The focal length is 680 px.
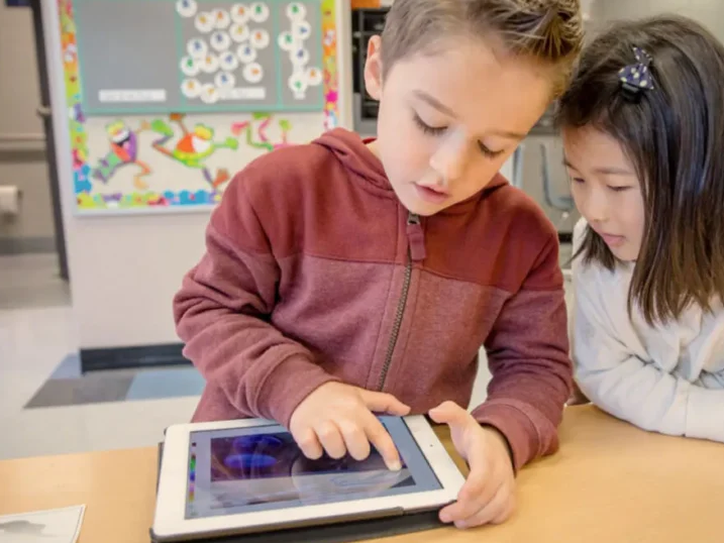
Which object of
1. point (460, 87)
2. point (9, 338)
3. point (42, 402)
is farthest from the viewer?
point (9, 338)

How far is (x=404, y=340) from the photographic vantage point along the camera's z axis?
78cm

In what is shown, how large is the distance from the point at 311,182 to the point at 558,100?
29 cm

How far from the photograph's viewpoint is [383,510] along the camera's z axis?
1.76ft

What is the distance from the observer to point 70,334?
308cm

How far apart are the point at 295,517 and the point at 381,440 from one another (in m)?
0.11

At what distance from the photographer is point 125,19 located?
237 cm

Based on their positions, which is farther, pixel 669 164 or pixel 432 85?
pixel 669 164

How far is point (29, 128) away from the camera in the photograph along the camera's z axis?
5.06m

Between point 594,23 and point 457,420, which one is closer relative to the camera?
point 457,420

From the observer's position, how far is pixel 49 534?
554 mm

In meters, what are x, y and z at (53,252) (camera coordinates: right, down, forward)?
(-2.25, -0.14, 5.20)

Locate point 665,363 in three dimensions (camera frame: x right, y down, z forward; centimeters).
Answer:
(38, 11, 82)

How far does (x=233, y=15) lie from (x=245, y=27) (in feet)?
0.18

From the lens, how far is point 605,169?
73 centimetres

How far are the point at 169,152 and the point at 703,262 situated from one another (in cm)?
208

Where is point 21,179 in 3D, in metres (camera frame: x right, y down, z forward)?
(-2.43, -0.66, 5.12)

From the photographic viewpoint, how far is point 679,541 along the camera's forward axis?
0.52 meters

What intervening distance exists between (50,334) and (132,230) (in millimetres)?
833

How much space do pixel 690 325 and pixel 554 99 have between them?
32cm

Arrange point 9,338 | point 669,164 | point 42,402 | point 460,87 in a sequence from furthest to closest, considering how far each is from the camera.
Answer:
point 9,338, point 42,402, point 669,164, point 460,87

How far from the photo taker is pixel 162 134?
247 centimetres

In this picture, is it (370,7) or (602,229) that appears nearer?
(602,229)
